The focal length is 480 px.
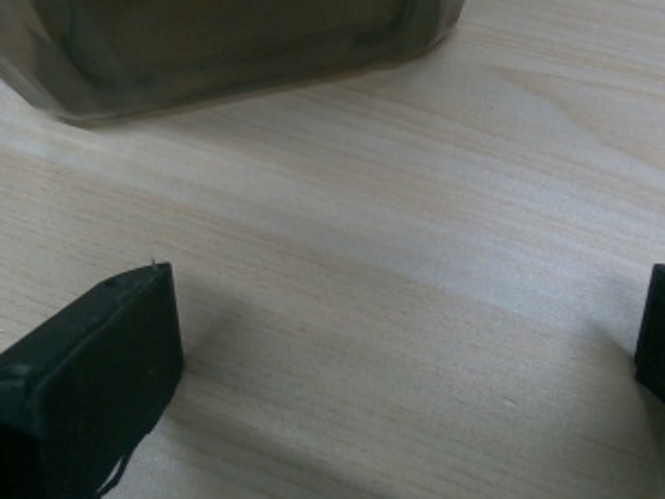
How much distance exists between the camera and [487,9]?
0.144 meters

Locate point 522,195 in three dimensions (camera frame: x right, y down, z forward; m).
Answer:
(0.047, -0.013, 0.113)

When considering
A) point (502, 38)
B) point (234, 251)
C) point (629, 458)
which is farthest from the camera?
point (502, 38)

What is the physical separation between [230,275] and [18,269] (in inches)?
1.93

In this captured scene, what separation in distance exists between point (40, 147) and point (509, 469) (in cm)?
13.6

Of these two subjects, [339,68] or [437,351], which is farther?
[339,68]

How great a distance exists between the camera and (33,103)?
0.408 ft

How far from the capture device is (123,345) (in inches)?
2.61

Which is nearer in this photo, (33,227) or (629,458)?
(629,458)

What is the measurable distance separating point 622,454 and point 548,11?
0.127 meters

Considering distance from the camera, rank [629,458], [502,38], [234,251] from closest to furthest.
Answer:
[629,458]
[234,251]
[502,38]

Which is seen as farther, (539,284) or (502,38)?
(502,38)

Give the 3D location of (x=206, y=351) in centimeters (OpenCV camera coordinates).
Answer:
(-2.6, 2.1, 10.1)

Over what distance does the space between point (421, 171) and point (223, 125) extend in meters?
0.054

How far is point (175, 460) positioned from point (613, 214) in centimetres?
11.0

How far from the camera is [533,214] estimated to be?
111 mm

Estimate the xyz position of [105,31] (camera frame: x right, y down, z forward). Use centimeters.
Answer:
(-4.7, -4.6, 10.2)

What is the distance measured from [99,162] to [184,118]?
0.079 ft

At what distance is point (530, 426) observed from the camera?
0.090 metres

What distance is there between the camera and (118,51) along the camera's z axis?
4.24 inches

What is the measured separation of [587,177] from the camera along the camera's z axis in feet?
0.375

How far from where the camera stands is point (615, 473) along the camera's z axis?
0.280 feet

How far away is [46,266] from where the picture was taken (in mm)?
113
